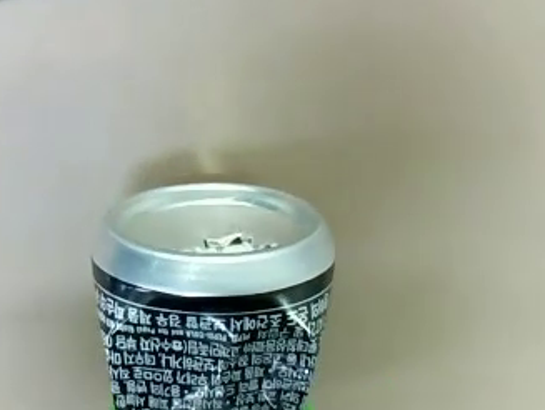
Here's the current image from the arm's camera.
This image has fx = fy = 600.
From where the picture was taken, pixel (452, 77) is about 147 millimetres away.
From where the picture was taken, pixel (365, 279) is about 162 millimetres away.
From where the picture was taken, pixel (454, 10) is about 141 millimetres away.
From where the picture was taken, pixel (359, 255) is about 160 millimetres away.
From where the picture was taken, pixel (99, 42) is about 132 millimetres away.
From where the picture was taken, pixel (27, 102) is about 133 millimetres away.
